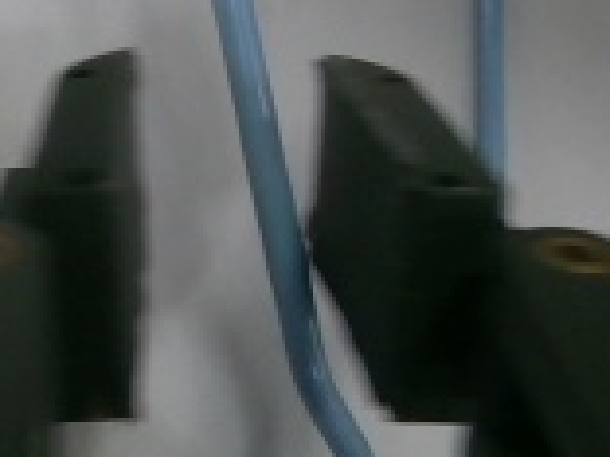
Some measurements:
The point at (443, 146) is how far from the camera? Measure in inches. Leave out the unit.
3.4

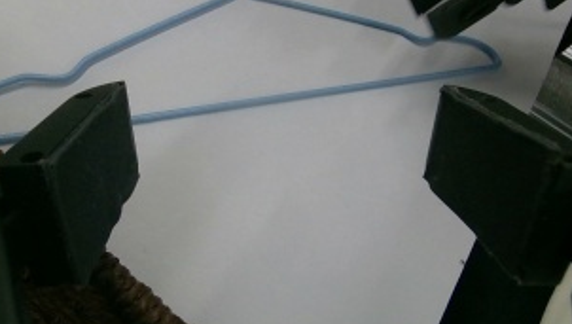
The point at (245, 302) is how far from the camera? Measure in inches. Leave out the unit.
8.2

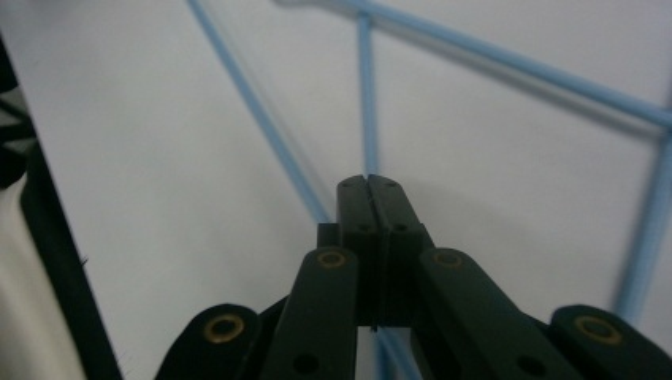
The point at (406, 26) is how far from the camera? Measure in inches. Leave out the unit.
5.1

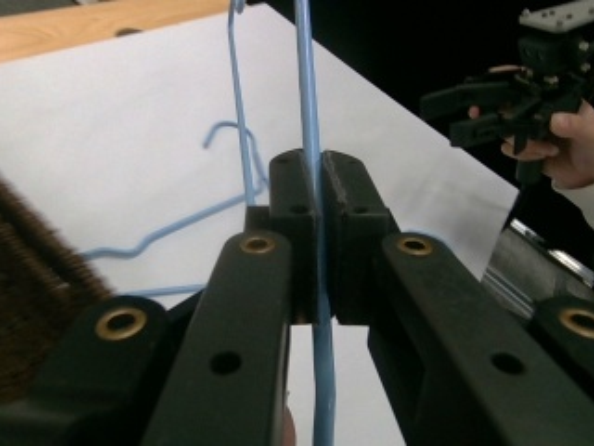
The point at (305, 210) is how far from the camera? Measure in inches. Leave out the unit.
3.7

